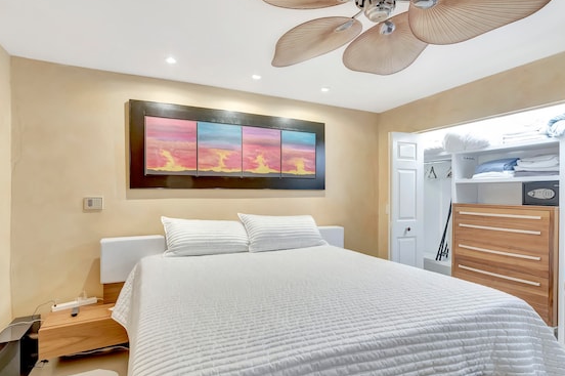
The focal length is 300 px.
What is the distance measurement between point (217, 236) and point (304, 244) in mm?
821

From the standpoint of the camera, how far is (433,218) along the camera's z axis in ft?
14.7

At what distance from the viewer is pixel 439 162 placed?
4.28 m

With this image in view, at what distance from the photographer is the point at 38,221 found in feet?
7.73

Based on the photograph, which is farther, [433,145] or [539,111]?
[433,145]

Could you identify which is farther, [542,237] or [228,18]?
[542,237]

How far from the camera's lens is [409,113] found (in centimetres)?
355

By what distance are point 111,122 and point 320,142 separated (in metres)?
2.15

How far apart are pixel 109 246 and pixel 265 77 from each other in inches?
77.2

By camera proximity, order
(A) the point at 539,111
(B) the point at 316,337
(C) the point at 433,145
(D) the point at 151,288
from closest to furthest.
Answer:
(B) the point at 316,337 < (D) the point at 151,288 < (A) the point at 539,111 < (C) the point at 433,145

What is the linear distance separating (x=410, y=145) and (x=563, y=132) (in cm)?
130

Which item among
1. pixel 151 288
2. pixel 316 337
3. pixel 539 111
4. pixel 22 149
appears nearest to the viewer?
pixel 316 337

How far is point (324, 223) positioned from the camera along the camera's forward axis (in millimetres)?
3558

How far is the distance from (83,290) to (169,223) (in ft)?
2.90

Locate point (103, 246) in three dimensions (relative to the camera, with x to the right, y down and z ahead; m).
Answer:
(-1.43, 0.47, 2.38)

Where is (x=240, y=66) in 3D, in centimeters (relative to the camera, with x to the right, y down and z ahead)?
(-36, -102, 250)

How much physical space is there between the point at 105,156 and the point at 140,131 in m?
0.36

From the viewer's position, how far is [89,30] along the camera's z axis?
1.93 meters

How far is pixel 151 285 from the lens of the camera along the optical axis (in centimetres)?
168

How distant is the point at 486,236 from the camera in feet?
9.73

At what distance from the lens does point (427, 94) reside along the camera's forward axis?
128 inches

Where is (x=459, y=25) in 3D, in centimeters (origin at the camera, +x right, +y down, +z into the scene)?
(79, -73, 136)

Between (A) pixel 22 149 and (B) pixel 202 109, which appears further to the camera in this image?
(B) pixel 202 109
